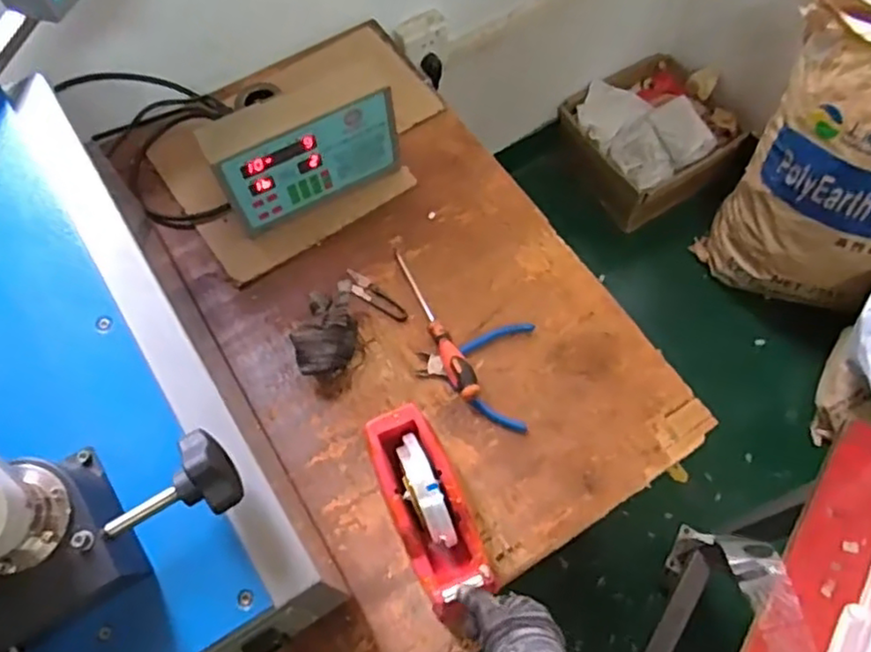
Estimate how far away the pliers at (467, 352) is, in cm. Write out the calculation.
Edges: (419, 352), (526, 432)
True span across the line of sight ≈ 15.9 cm
Span in the image = √((526 − 419)² + (432 − 352)²) = 134 px
Focal length ≈ 650 px
Distance = focal length × true span ÷ span in the image = 650 × 15.9 ÷ 134 = 77.1 cm
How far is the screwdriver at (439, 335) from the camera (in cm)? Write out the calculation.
Edges: (397, 249), (473, 399)
True span across the line of sight ≈ 20.5 cm
Span in the image = √((473 − 397)² + (399 − 249)²) = 168 px
Distance = focal length × true span ÷ span in the image = 650 × 20.5 ÷ 168 = 79.3 cm
